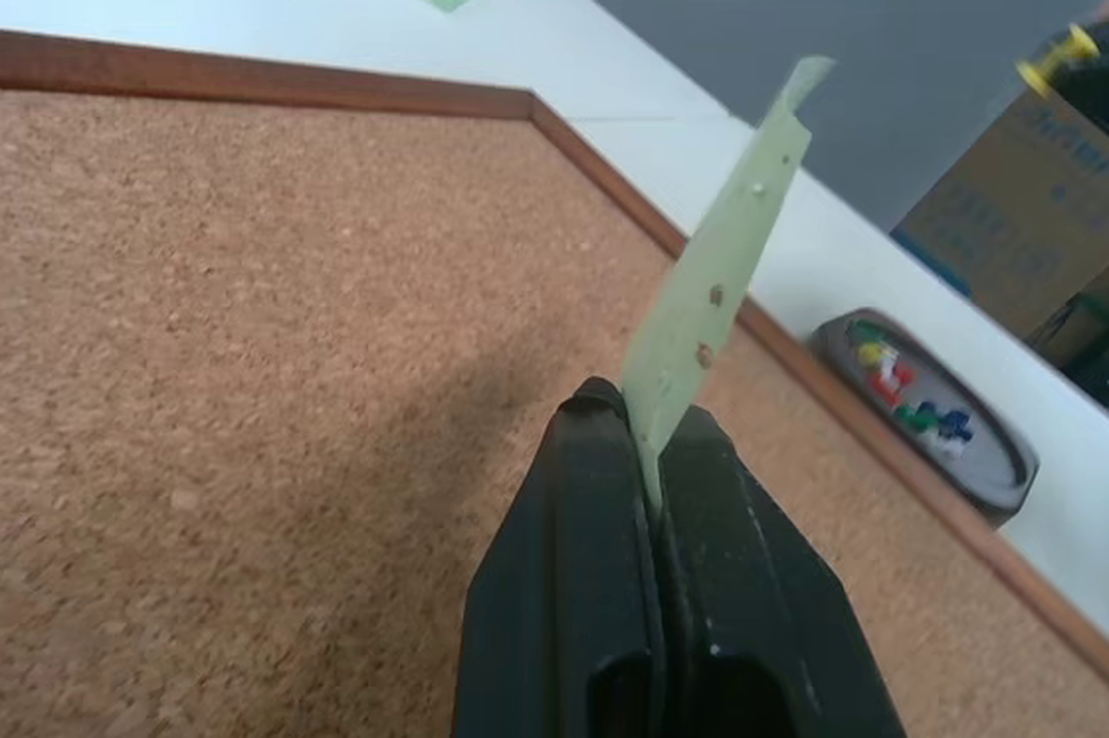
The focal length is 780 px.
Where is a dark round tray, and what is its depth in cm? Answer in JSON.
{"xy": [995, 479], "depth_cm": 26.9}
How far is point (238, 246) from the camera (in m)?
0.150
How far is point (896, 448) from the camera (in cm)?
23.6
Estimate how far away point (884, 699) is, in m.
0.057
